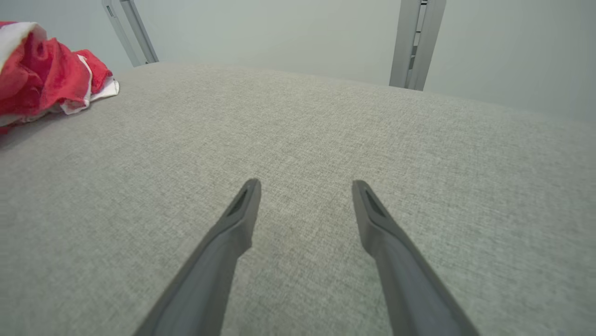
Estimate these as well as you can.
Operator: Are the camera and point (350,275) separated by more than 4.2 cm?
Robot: Yes.
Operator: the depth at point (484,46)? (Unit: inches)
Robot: 16.1 in.
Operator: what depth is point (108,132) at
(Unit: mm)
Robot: 222 mm.
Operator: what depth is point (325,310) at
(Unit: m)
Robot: 0.089 m.
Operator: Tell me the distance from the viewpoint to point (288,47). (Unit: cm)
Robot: 61.9 cm.
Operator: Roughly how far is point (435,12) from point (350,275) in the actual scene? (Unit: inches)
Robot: 20.6 in.
